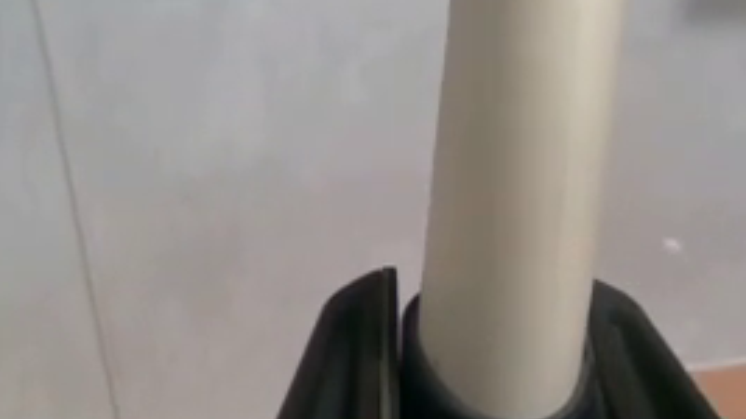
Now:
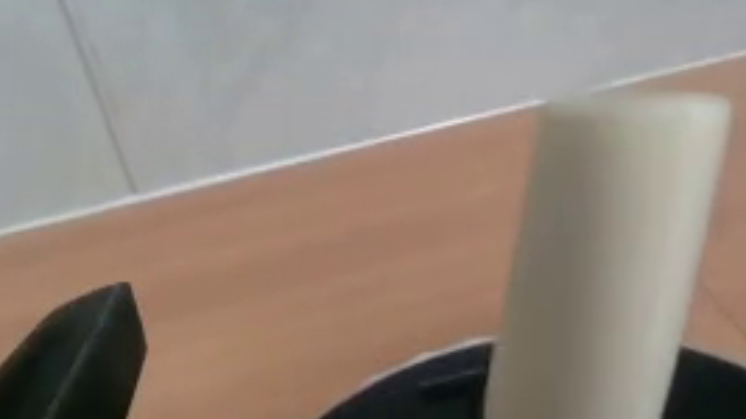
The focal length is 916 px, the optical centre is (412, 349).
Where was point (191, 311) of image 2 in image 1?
out of view
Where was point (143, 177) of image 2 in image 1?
out of view
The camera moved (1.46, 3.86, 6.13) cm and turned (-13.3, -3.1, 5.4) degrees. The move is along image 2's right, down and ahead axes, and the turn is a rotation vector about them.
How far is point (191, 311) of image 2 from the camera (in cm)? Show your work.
Same point in image 1: out of view, so can't triangulate
Estimated depth ≈ 54.2 cm
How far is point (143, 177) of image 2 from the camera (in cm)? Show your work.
Same point in image 1: out of view, so can't triangulate
Estimated depth ≈ 65.2 cm
